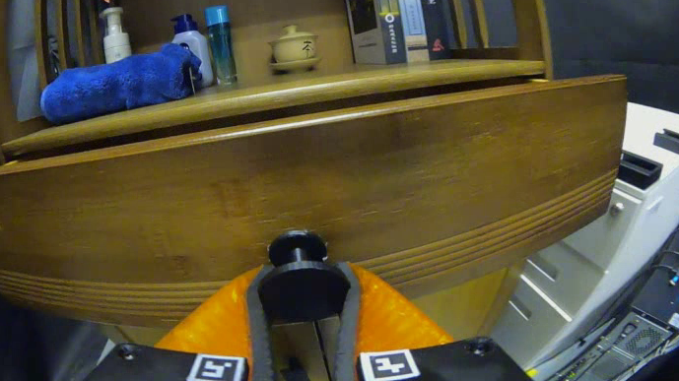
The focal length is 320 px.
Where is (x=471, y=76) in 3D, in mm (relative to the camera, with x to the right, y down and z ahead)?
(114, -105, 240)

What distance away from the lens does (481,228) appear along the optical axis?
18.3 centimetres

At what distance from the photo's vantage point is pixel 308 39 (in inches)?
17.64

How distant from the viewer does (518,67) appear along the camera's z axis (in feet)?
0.813

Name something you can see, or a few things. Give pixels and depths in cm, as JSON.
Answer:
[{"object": "rolled blue towel", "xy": [118, 83], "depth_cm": 24.3}, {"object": "slim teal bottle", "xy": [220, 43], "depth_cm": 42.5}, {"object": "round black drawer knob", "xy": [302, 276], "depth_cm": 12.1}, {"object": "small beige lidded pot", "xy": [294, 48], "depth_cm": 44.8}, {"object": "white pump bottle", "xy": [115, 35], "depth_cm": 36.3}, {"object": "wooden countertop", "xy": [356, 83], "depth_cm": 22.3}]

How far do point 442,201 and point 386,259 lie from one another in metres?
0.047

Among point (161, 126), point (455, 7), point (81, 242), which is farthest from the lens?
point (455, 7)

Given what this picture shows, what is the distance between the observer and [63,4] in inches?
9.15

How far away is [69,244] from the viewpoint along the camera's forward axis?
0.439 feet

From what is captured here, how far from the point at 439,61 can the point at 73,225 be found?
1.456 feet

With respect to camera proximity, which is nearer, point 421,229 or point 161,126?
point 421,229

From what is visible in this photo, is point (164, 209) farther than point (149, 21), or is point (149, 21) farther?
point (149, 21)

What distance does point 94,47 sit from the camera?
34.1 cm

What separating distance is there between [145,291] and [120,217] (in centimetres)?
5.5

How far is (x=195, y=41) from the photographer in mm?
412

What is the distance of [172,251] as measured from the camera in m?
0.147

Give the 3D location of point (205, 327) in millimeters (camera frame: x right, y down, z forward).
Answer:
(-43, 56, 95)

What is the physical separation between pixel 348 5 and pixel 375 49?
0.157 meters
